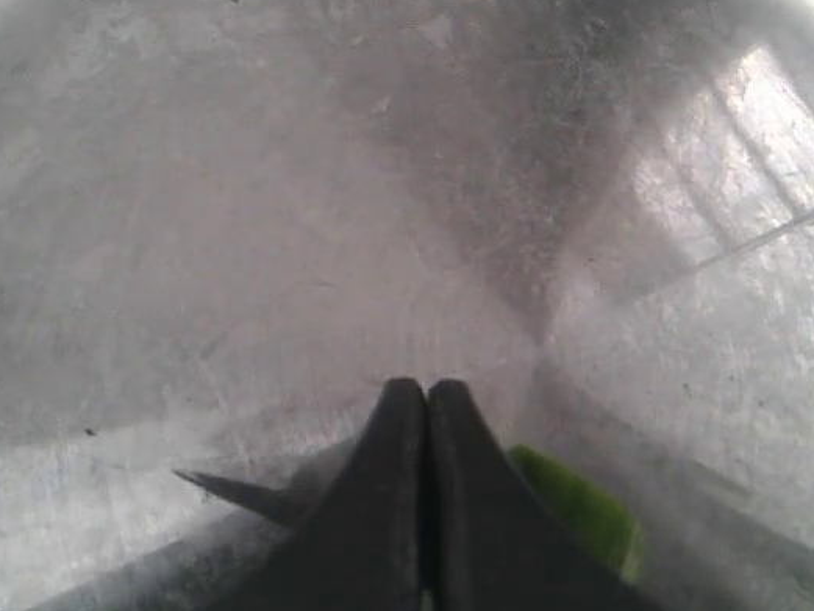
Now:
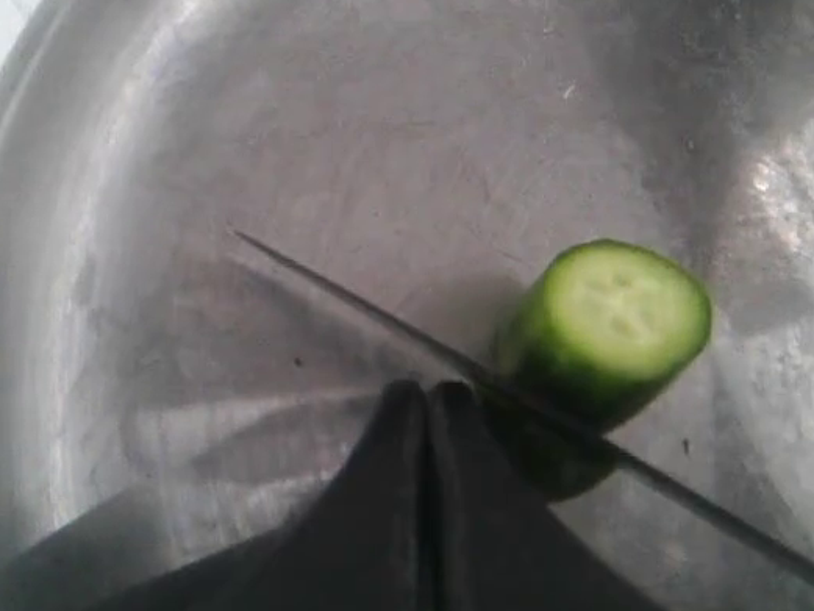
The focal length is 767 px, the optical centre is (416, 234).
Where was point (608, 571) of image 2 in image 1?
on the gripper
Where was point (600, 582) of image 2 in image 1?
on the gripper
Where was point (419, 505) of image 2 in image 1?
on the gripper
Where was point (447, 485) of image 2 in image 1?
on the gripper
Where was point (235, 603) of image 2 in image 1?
on the gripper
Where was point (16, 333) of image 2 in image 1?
out of view
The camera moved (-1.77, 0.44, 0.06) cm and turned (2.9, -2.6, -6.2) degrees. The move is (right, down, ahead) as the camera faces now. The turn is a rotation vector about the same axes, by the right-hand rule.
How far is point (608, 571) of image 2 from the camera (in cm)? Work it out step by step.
Same point in image 1: it moves with the camera, so can't triangulate
Depth ≈ 7.0 cm
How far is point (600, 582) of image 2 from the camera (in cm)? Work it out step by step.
Same point in image 1: it moves with the camera, so can't triangulate
Depth ≈ 6.7 cm
